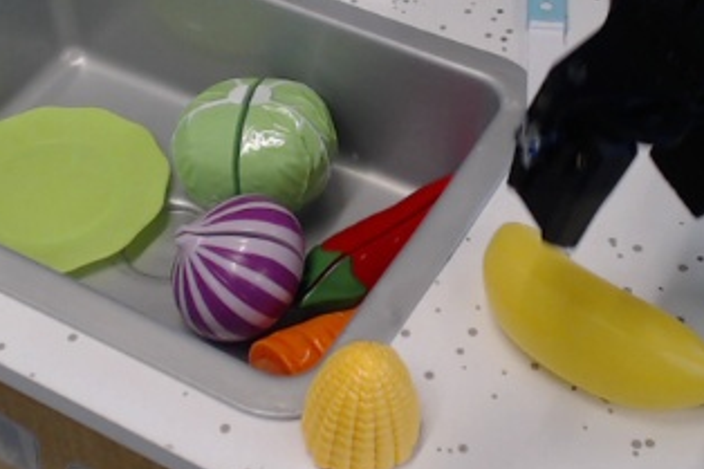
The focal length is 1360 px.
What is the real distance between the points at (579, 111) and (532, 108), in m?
0.020
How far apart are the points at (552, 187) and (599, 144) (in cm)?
3.6
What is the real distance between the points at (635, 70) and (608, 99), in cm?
1.3
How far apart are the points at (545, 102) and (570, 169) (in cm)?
1.9
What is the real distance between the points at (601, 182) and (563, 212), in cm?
1.5
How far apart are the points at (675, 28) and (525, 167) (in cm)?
6.0
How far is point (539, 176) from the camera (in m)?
0.375
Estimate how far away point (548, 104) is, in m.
0.337
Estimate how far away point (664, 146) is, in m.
0.413
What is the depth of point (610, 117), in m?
0.340
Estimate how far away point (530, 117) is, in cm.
34.1
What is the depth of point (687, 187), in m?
0.408
